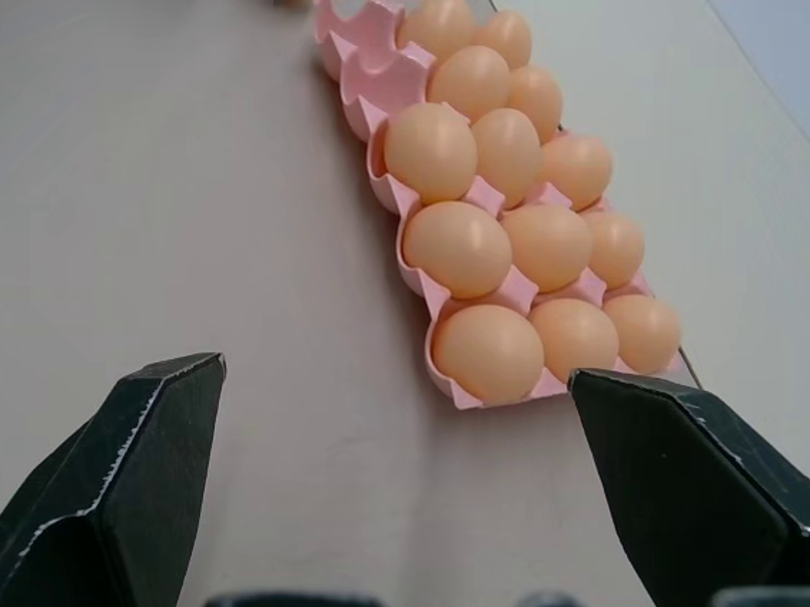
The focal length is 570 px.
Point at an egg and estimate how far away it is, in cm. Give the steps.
Pixel: (488, 350)
Edge pixels: (447, 319), (534, 383)
Apparent size = √((534 − 447)² + (383 − 319)²) = 108 px
Physical size ≈ 4.0 cm
Distance from the camera = focal length × physical size ÷ apparent size = 570 × 4.0 ÷ 108 = 21.1 cm
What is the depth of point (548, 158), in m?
0.28
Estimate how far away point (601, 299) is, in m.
0.26
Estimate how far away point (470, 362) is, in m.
0.21
